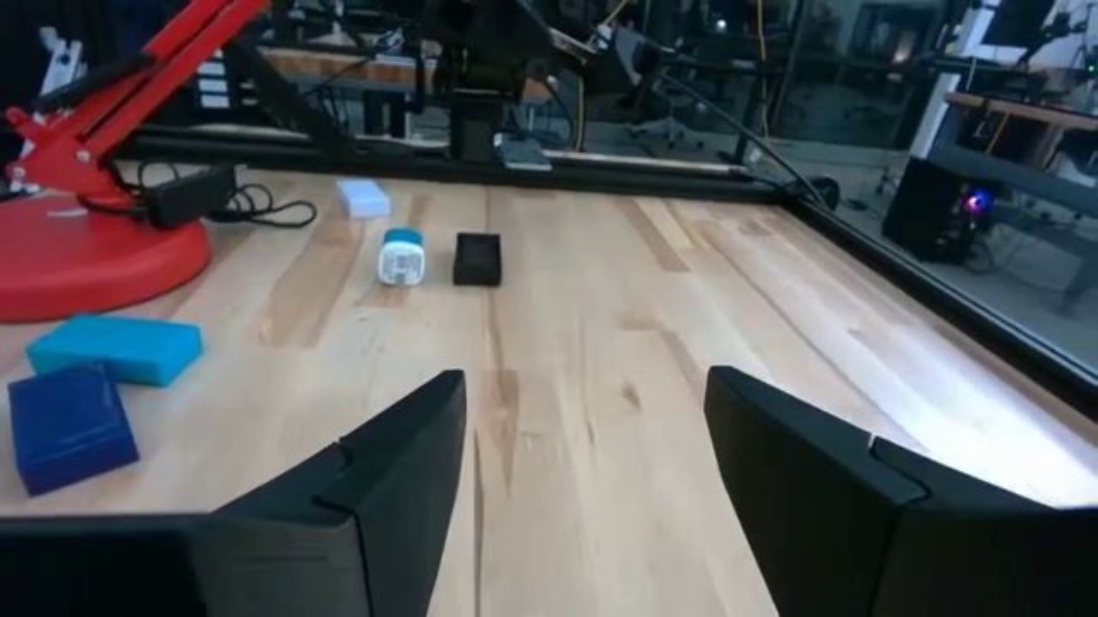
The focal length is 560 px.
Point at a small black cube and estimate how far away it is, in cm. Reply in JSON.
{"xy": [479, 259], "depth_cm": 40.3}
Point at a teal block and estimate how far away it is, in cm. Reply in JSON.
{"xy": [115, 345], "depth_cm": 26.7}
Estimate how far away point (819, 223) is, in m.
0.589
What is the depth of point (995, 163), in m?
2.835
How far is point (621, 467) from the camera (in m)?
0.253
